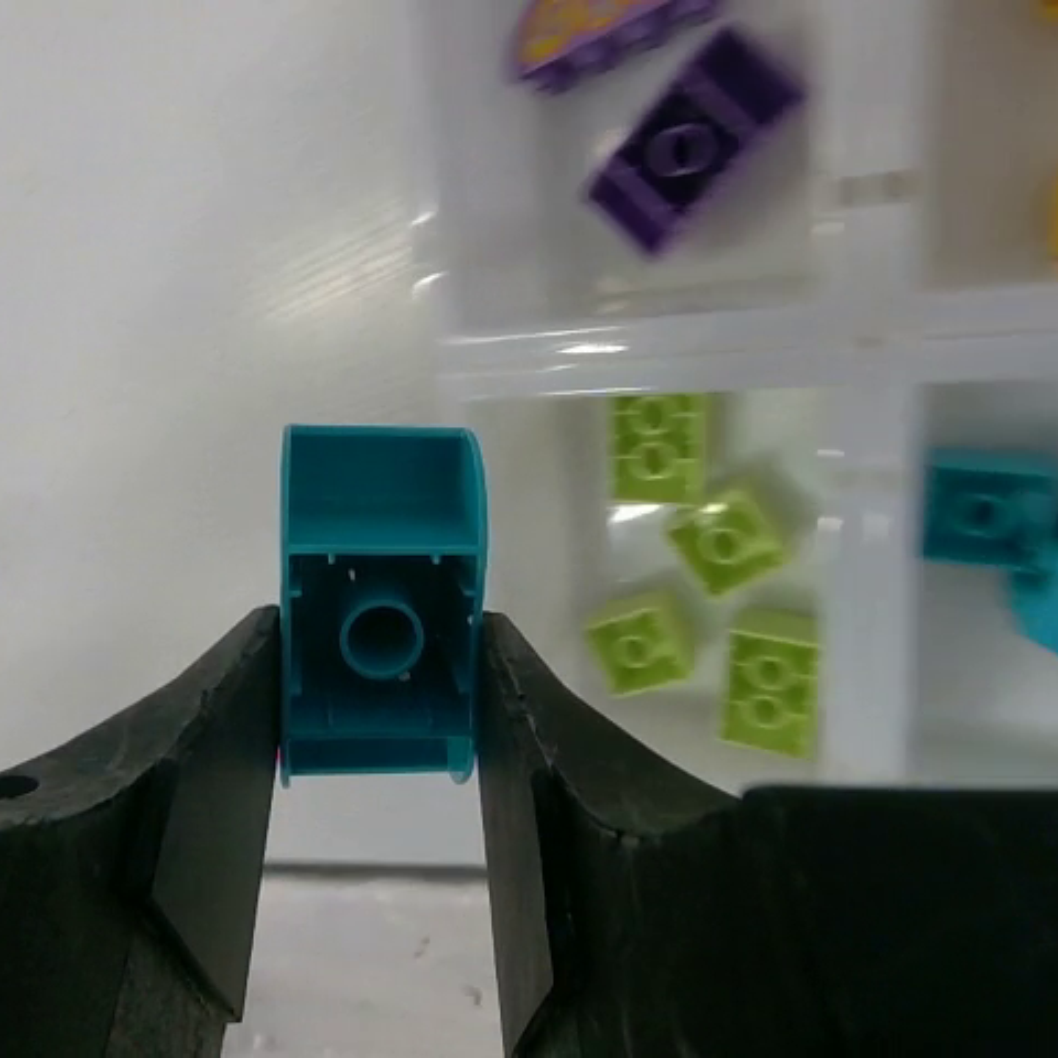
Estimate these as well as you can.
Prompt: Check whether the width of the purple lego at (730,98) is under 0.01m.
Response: No.

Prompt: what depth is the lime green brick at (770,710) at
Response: In camera coordinates, the lime green brick at (770,710) has a depth of 0.303m.

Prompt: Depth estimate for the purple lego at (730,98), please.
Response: In this image, the depth of the purple lego at (730,98) is roughly 0.232m.

